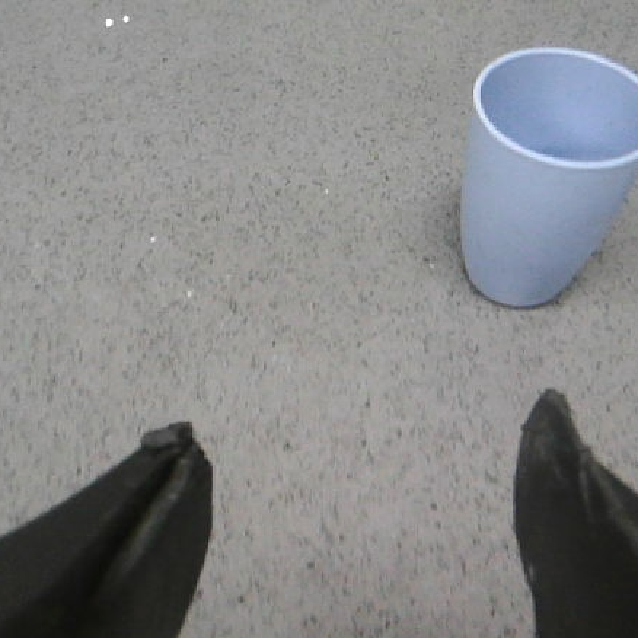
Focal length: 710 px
Please, the length of the cup?
(a) 7.3 centimeters (b) 31.6 centimeters (c) 11.8 centimeters (d) 19.3 centimeters
c
With the gripper opened to 20 centimeters, will the cup fit between the fingers?
(a) Yes (b) No
a
distance camera the cup
(a) 34.1 centimeters (b) 51.1 centimeters
a
